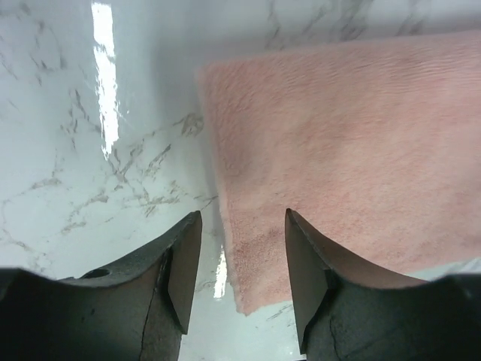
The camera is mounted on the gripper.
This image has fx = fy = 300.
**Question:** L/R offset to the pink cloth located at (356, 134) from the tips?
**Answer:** 2.8 inches to the right

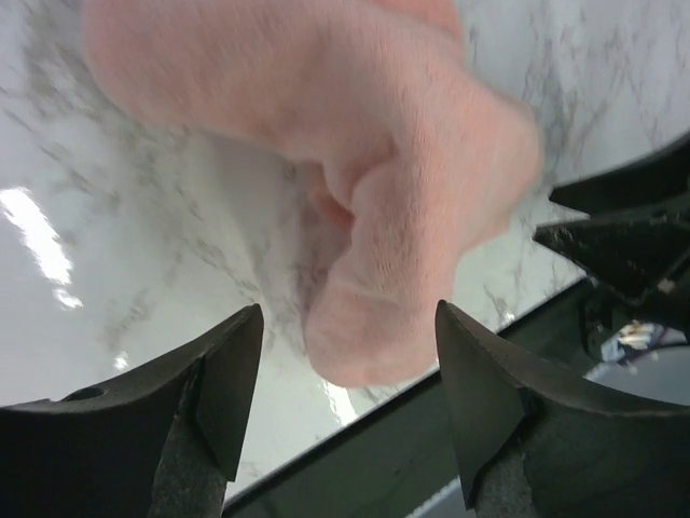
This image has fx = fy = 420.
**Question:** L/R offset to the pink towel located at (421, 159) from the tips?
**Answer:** 1.1 inches to the right

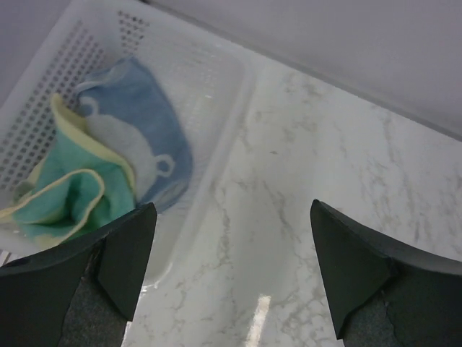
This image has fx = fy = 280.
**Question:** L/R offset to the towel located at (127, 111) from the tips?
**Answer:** 6.4 inches to the left

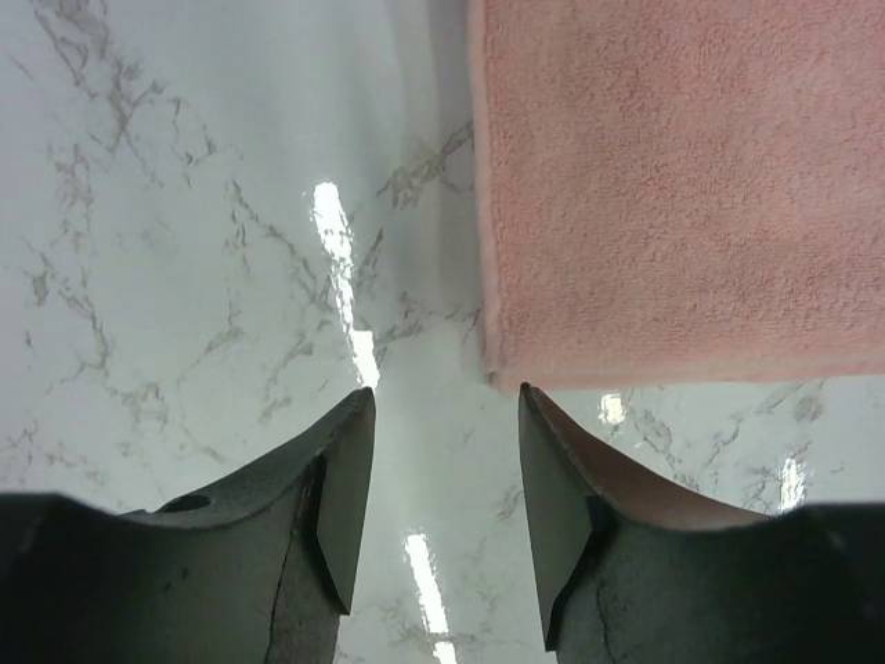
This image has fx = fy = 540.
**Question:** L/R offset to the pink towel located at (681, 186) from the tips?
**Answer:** 2.9 inches to the right

